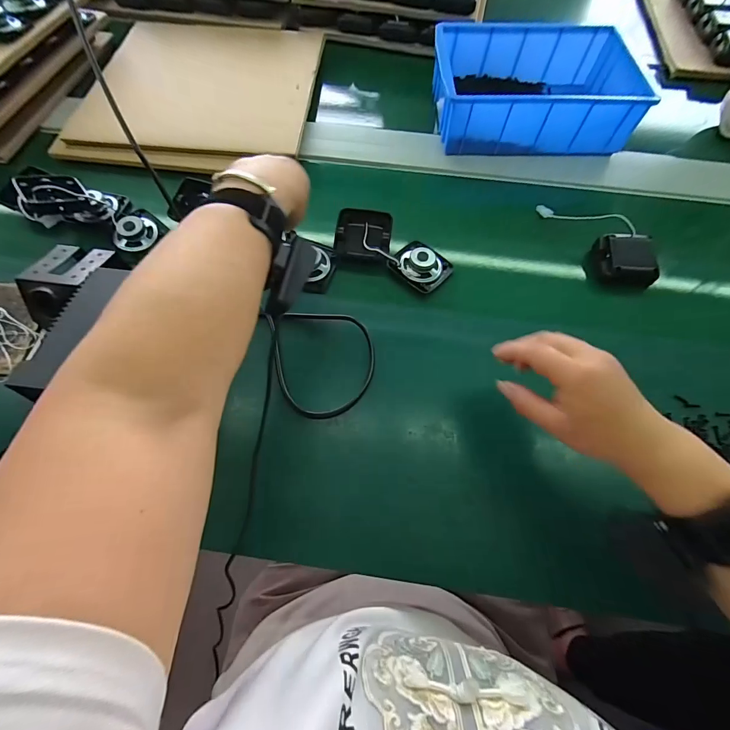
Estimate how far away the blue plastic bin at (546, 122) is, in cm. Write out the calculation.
Opposite edges: (432, 96), (659, 97)
True span ≈ 35.6 cm
Span in the image = √((659 - 432)² + (97 - 96)²) = 227 px
Focal length ≈ 350 px
Depth = focal length · true span / span in the image = 350 · 35.6 / 227 = 54.9 cm
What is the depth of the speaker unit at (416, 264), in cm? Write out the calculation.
Opposite edges: (399, 250), (442, 285)
True span ≈ 7.2 cm
Span in the image = √((442 - 399)² + (285 - 250)²) = 55 px
Depth = focal length · true span / span in the image = 350 · 7.2 / 55 = 45.8 cm
